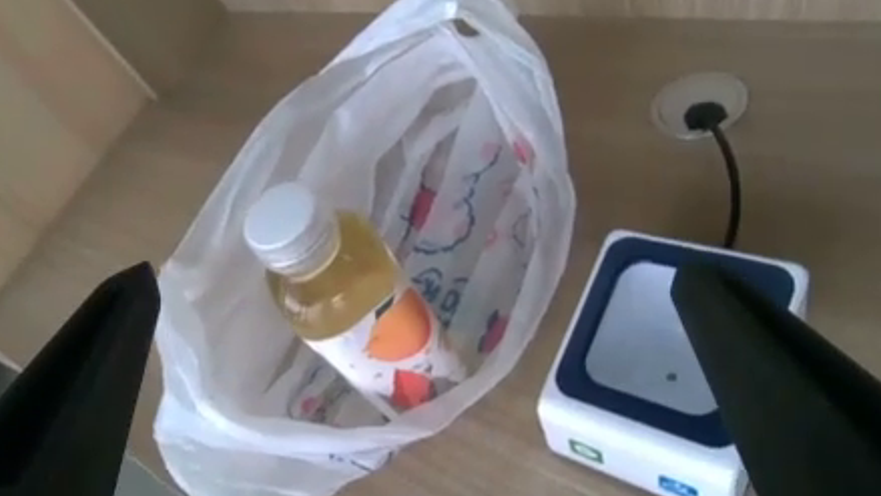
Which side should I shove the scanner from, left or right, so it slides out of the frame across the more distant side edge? right
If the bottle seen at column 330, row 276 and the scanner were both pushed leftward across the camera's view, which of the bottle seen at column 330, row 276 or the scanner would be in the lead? the bottle
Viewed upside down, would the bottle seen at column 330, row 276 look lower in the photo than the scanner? yes
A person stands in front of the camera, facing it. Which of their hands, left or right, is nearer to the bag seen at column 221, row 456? right
